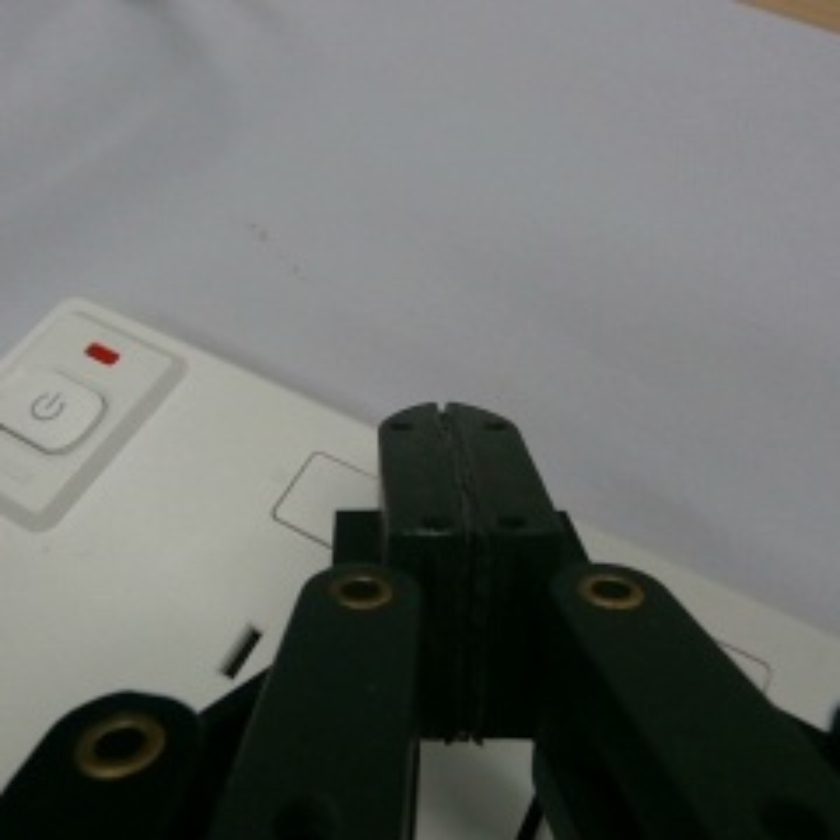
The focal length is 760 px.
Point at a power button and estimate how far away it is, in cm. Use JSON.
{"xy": [50, 411], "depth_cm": 12.8}
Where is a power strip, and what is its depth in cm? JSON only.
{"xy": [71, 558], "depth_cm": 11.5}
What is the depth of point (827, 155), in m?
0.203
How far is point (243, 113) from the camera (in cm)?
22.0
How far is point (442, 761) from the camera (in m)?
0.079
